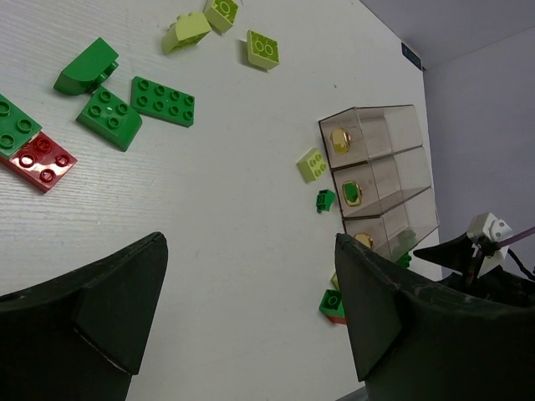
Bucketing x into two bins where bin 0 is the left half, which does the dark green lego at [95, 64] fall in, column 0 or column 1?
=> Column 0.
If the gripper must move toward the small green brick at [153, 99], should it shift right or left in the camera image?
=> Left.
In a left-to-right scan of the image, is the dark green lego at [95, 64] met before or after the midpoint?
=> Before.
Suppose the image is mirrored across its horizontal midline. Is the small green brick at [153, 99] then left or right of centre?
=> Left.
